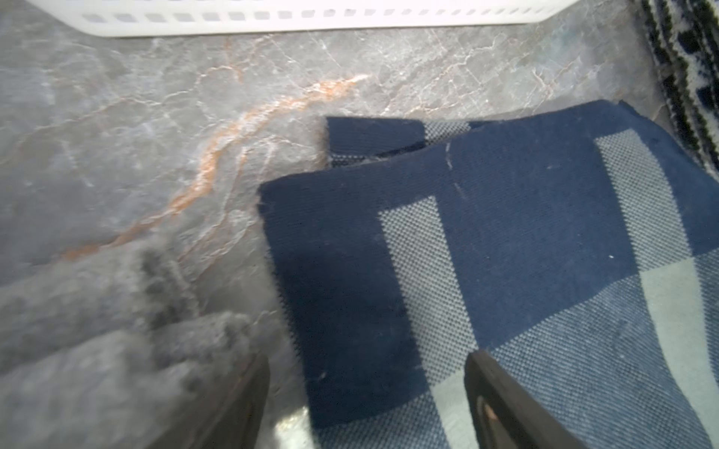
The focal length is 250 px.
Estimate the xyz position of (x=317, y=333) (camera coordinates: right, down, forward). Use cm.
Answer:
(-1.9, 4.8, 11.3)

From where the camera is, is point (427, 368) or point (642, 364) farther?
point (642, 364)

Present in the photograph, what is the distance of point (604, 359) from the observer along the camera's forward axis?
0.13 metres

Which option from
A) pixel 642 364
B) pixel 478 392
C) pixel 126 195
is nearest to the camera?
pixel 478 392

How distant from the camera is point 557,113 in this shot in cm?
15.5

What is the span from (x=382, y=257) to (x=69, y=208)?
0.451ft

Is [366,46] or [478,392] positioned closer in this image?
[478,392]

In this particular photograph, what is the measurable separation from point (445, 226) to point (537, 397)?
90 mm

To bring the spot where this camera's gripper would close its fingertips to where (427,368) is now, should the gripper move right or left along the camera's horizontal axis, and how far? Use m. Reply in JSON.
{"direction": "right", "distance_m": 0.030}

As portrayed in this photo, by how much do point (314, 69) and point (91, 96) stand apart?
4.07 inches

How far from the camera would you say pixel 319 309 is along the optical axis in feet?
0.38

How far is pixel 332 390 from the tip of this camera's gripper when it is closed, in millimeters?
26

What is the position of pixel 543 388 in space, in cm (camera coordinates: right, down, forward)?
(9.0, 7.8, 12.5)

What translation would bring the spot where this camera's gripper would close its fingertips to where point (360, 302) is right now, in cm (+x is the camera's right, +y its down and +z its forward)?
(0.0, -1.5, 2.0)

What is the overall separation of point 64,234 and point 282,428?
124 mm

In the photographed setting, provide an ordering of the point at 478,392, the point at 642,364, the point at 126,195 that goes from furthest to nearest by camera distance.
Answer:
1. the point at 642,364
2. the point at 126,195
3. the point at 478,392

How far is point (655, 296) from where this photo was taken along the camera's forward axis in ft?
0.47

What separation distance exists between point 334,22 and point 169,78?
0.292ft

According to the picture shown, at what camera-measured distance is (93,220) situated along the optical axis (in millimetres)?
109

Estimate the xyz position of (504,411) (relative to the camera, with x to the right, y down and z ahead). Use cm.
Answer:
(4.2, 5.2, 7.4)

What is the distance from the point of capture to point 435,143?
145 millimetres

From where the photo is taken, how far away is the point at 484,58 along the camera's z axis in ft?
0.56

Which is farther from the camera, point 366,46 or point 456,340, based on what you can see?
point 366,46

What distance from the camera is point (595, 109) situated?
16.2cm

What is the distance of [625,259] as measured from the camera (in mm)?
145

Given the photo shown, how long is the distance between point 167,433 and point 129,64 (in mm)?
145

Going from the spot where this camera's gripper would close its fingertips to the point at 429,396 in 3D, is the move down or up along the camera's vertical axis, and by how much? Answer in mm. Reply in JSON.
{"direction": "down", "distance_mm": 24}
